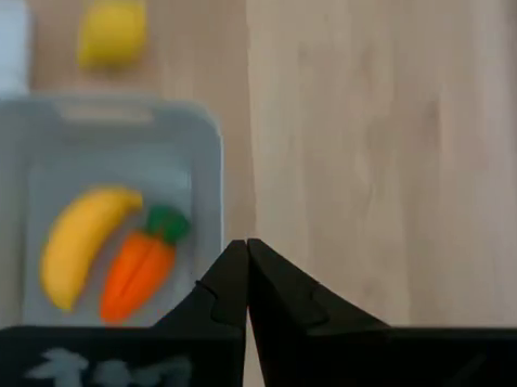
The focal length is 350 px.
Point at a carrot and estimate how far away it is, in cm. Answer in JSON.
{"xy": [145, 260], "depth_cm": 25.0}
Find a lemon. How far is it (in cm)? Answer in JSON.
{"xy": [114, 24], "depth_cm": 25.2}
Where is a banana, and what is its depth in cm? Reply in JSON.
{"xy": [94, 214], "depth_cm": 24.8}
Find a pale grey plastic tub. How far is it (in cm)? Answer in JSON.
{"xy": [63, 144], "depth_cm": 26.5}
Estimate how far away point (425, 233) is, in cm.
33.3
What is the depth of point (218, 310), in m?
0.062
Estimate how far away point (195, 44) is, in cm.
30.5
